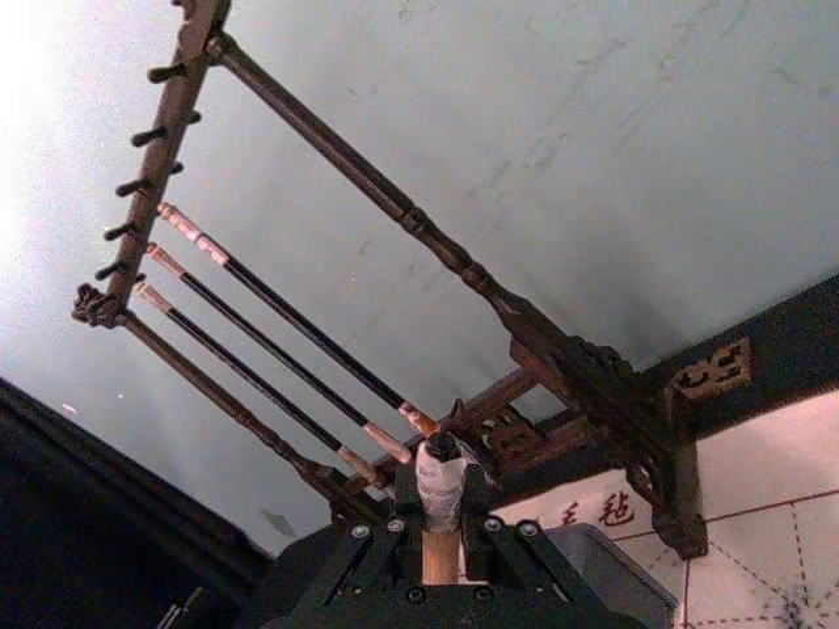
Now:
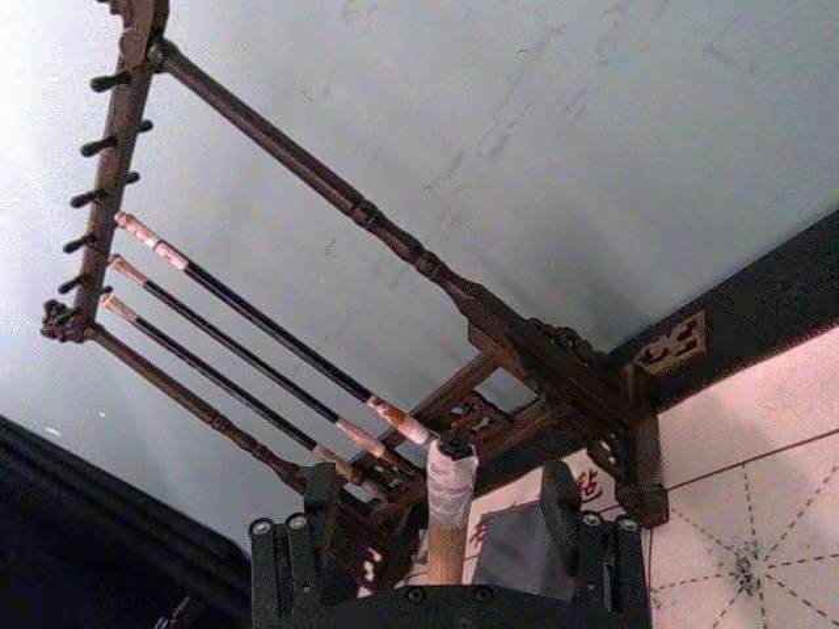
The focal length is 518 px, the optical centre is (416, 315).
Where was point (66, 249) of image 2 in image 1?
[106, 236]
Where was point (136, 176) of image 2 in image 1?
[180, 167]
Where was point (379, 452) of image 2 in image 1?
[405, 458]
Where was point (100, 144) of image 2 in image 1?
[149, 135]
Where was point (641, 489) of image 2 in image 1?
[680, 518]
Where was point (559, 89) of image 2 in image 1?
[616, 103]
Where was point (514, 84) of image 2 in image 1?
[570, 95]
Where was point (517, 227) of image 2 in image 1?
[558, 239]
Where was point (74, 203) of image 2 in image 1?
[119, 192]
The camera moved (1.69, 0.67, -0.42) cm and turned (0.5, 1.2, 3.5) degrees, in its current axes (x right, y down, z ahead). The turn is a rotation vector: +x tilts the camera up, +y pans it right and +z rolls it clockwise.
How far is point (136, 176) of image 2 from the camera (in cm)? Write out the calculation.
In image 1: (180, 167)
Lens distortion: small
With the camera's turn undone = (180, 167) rotated by (-0.5, -1.2, -3.5) degrees = (159, 186)
Disparity in x = 159 - 136 = 23 px
Pixels from centre = 159 - 416 = -257 px
Depth = (focal length * move right - pixels from centre * move ahead) / disparity = (518 * 1.69 - (-257) * (-0.42)) / 23 = (875.42 - 107.94) / 23 = 767.48 / 23 = 33.4 cm
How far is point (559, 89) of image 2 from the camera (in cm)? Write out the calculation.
In image 1: (616, 103)
Lens distortion: small
With the camera's turn undone = (616, 103) rotated by (-0.5, -1.2, -3.5) degrees = (590, 98)
Disparity in x = 590 - 559 = 31 px
Pixels from centre = 590 - 416 = 174 px
Depth = (focal length * move right - pixels from centre * move ahead) / disparity = (518 * 1.69 - 174 * (-0.42)) / 31 = (875.42 - (-73.08)) / 31 = 948.5 / 31 = 30.6 cm
